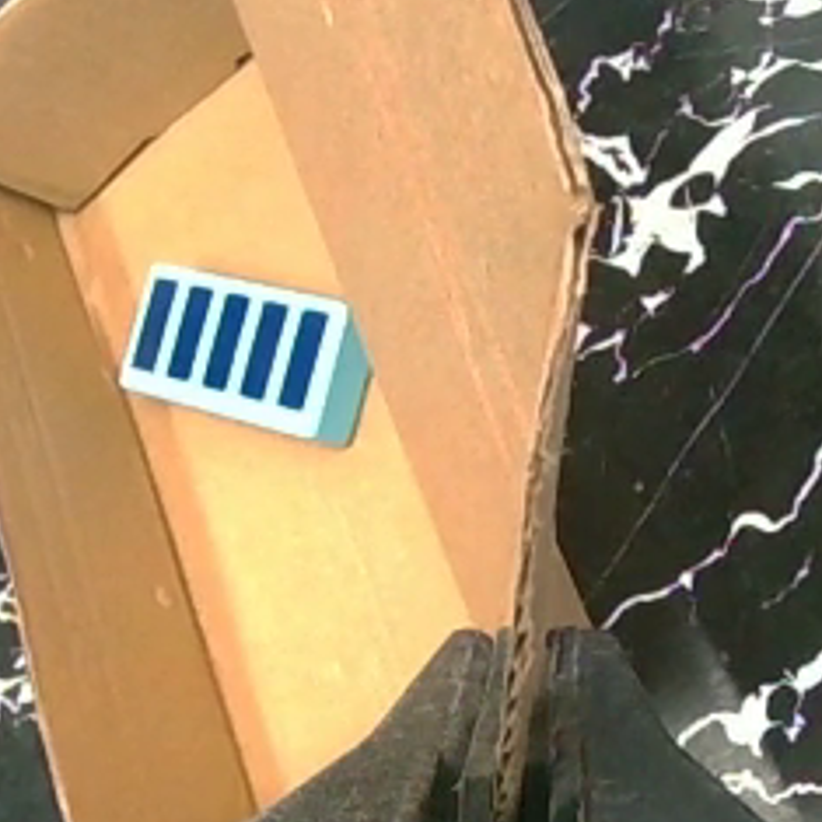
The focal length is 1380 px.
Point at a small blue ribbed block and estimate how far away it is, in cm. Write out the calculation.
Location: (253, 351)
Endpoints: (234, 417), (269, 288)
Apparent span = √((269 − 234)² + (417 − 288)²) = 134 px
Real span ≈ 2.8 cm
Depth = focal length × real span / apparent span = 1380 × 2.8 / 134 = 28.8 cm
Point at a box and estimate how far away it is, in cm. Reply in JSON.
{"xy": [134, 138], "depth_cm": 32.3}
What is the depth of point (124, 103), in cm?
31.3
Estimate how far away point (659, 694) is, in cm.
25.9
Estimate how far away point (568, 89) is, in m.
0.285
